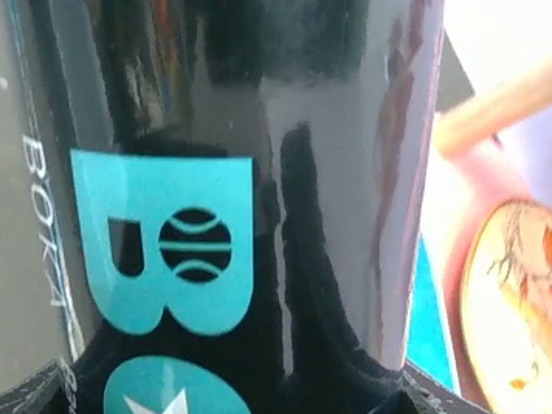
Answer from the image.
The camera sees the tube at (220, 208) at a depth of 2.9 inches.
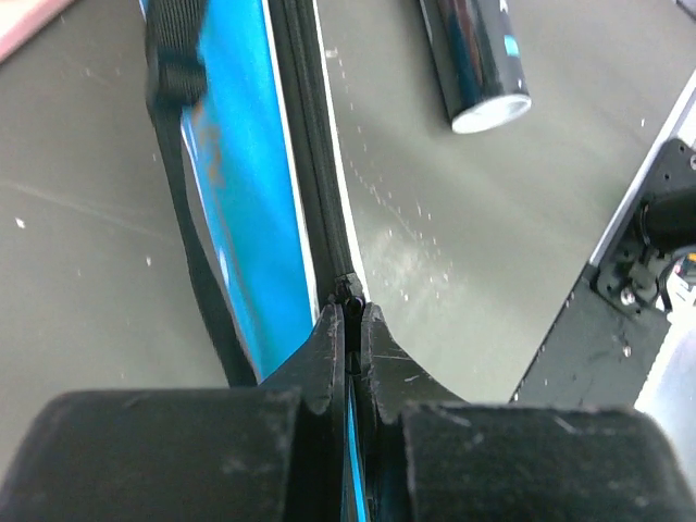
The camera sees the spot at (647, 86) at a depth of 17.9 inches.
